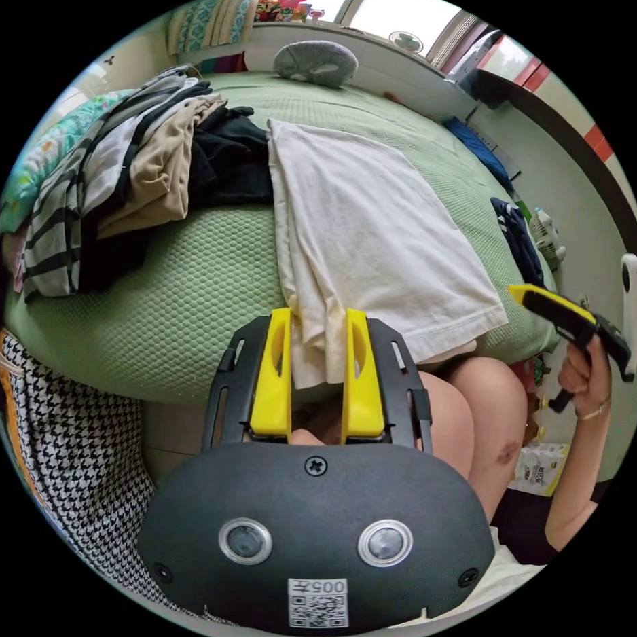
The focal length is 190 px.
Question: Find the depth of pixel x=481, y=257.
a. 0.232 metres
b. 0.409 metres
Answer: a. 0.232 metres

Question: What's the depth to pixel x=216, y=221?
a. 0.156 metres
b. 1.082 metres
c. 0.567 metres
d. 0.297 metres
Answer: a. 0.156 metres

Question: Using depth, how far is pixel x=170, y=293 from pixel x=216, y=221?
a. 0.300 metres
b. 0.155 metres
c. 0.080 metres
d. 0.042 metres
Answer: c. 0.080 metres

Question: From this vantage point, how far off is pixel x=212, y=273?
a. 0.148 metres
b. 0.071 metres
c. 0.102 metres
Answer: a. 0.148 metres

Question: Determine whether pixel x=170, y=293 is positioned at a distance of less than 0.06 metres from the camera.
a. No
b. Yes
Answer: a. No

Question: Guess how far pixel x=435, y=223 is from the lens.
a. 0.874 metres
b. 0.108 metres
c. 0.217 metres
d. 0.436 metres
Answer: c. 0.217 metres

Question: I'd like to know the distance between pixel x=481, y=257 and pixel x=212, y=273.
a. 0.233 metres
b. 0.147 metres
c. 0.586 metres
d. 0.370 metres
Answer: d. 0.370 metres

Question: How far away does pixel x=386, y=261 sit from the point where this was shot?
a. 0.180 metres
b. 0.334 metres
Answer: a. 0.180 metres

